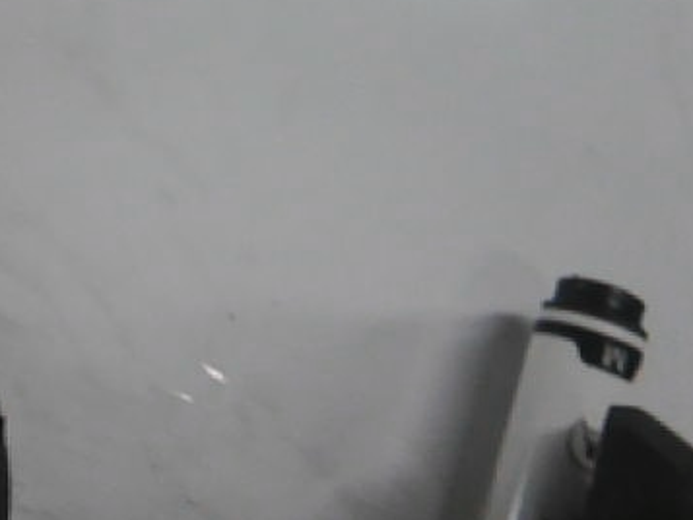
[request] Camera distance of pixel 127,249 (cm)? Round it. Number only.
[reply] 13
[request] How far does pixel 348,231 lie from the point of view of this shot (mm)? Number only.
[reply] 143
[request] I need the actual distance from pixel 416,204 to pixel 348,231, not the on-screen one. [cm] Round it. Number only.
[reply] 1
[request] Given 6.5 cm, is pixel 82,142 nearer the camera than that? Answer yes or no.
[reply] no
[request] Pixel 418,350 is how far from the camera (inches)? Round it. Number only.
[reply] 6
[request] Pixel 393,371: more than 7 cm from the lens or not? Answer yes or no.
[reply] yes
